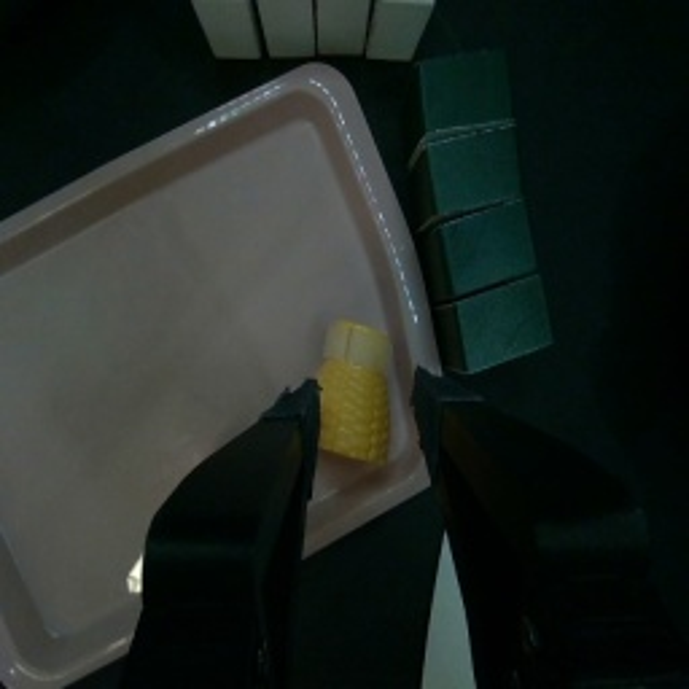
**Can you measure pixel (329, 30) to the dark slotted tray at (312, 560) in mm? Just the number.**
no dark slotted tray in this image

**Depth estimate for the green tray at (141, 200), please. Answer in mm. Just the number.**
no green tray in this image

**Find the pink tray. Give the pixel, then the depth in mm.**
(189, 297), 186 mm

